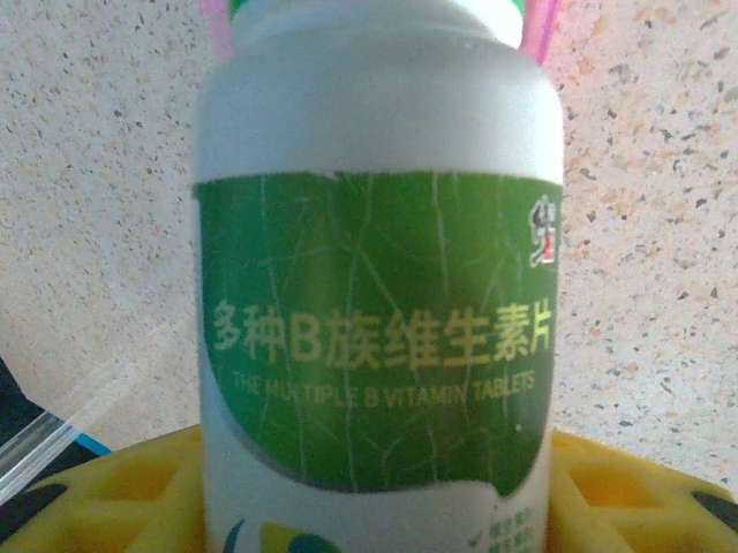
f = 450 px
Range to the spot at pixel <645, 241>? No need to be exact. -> Roughly 131 mm.
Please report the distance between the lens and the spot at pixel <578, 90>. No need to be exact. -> 117 mm, roughly.
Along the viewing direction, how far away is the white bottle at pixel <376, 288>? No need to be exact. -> Estimated at 47 mm.
